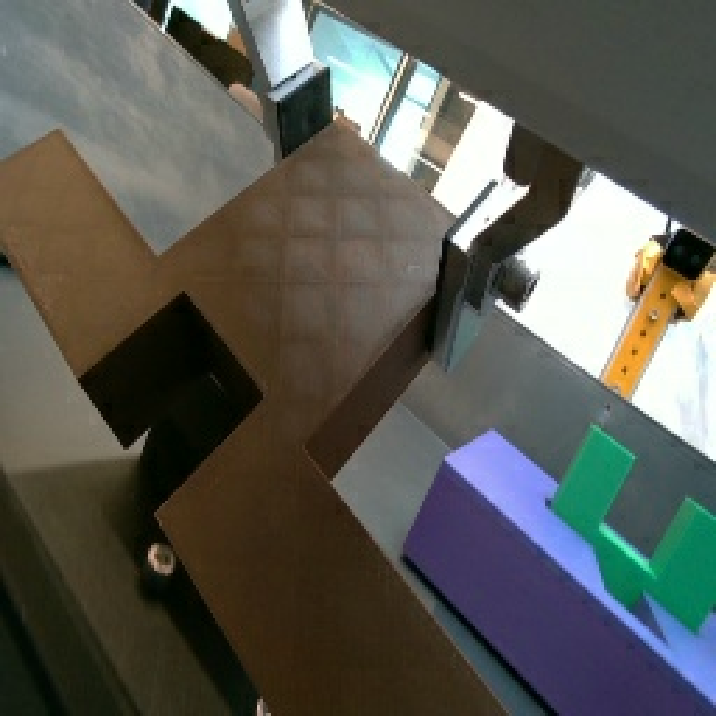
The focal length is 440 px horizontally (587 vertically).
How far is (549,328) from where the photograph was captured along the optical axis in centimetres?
60.4

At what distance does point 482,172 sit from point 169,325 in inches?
26.03

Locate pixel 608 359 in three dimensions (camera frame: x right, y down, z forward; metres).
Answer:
(0.339, 0.002, 0.568)

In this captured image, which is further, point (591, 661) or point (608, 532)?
point (608, 532)

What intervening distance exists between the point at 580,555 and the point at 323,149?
0.790 ft

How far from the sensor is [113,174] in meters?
0.322

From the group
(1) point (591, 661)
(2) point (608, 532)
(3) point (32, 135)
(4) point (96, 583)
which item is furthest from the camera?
(2) point (608, 532)

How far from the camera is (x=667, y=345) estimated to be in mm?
545

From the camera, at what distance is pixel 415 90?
391.8cm

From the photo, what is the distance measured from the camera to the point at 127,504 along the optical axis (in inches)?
6.21

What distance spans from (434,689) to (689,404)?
23.84 inches

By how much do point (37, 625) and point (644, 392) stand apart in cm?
62.7

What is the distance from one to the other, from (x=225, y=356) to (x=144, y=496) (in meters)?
0.084

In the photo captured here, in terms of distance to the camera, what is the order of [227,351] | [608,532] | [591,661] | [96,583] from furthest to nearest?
[608,532] → [591,661] → [96,583] → [227,351]

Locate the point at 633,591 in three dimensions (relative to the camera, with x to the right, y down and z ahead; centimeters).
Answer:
(19.3, 11.9, 29.4)

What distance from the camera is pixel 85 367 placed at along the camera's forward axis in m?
0.100

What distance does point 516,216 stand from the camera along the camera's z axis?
0.319ft

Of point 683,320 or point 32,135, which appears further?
point 683,320

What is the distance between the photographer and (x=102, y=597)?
0.410 ft

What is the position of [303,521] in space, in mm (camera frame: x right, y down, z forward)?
(-9, 24, 87)

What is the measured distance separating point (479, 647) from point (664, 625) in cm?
11.4

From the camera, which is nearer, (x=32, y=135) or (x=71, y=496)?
(x=71, y=496)

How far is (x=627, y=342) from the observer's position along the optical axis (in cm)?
53.8
